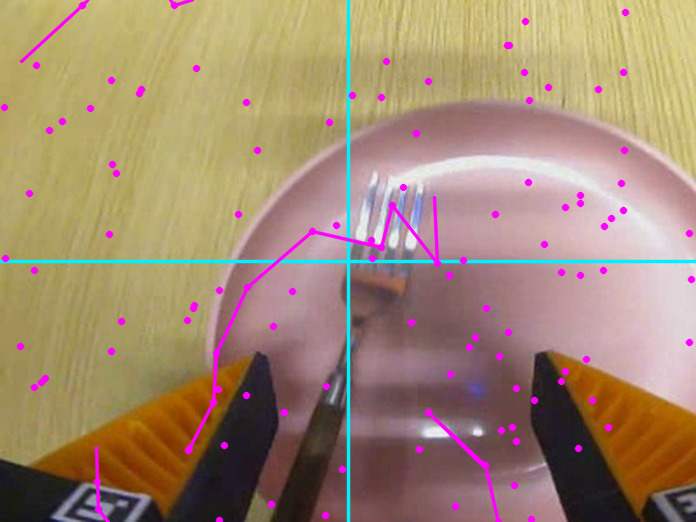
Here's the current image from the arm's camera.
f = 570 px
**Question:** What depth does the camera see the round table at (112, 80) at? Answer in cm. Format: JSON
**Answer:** {"value_cm": 29.3}

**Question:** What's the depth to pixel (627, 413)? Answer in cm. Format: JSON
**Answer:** {"value_cm": 11.4}

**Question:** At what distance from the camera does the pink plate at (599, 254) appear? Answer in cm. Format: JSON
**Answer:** {"value_cm": 21.7}

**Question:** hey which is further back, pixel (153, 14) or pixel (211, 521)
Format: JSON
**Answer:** {"value": "pixel (153, 14)"}

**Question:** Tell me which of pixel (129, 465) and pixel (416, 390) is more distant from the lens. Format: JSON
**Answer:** {"value": "pixel (416, 390)"}

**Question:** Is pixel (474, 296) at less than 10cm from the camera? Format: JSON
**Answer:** {"value": false}

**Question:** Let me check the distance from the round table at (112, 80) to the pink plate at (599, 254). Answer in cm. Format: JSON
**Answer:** {"value_cm": 27.5}

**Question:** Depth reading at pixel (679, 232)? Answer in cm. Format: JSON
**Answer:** {"value_cm": 20.4}

